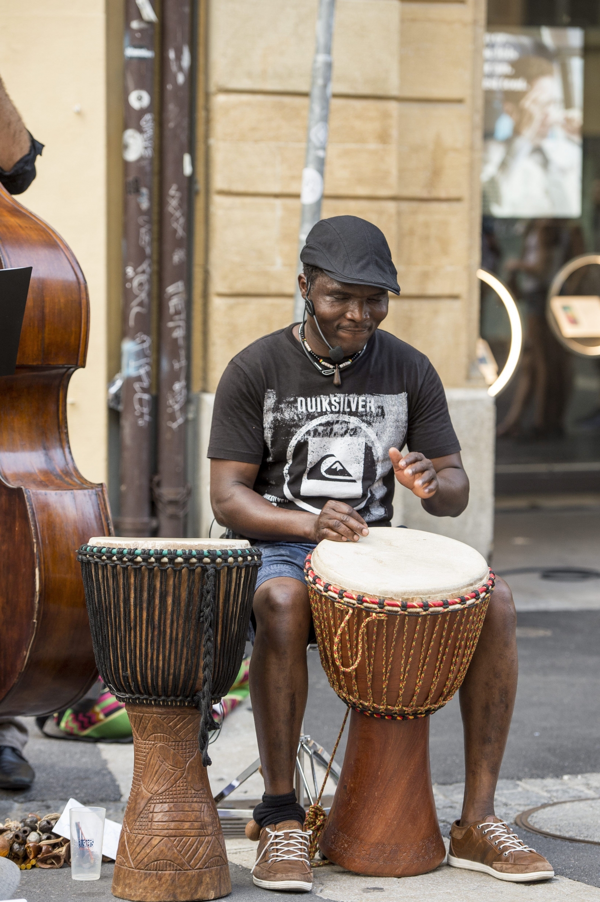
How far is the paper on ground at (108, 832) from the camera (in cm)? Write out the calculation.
Opposite edges: (60, 815), (118, 846)
Actual span ≈ 14.7 cm
Span in the image = √((118 − 60)² + (846 − 815)²) = 66 px
Focal length ≈ 2370 px
Distance from the camera = focal length × actual span ÷ span in the image = 2370 × 14.7 ÷ 66 = 527.9 cm
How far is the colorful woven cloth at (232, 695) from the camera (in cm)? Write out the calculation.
Opposite edges: (249, 661), (213, 717)
Actual span ≈ 22.4 cm
Span in the image = √((249 − 213)² + (717 − 661)²) = 67 px
Distance from the camera = focal length × actual span ÷ span in the image = 2370 × 22.4 ÷ 67 = 792.4 cm
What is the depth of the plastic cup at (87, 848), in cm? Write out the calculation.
Opposite edges: (87, 806), (87, 880)
Actual span ≈ 16.0 cm
Span in the image = 880 − 806 = 74 px
Distance from the camera = focal length × actual span ÷ span in the image = 2370 × 16.0 ÷ 74 = 512.4 cm
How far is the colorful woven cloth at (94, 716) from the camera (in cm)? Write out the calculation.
Opposite edges: (53, 716), (131, 736)
Actual span ≈ 24.4 cm
Span in the image = √((131 − 53)² + (736 − 716)²) = 81 px
Distance from the camera = focal length × actual span ÷ span in the image = 2370 × 24.4 ÷ 81 = 713.9 cm
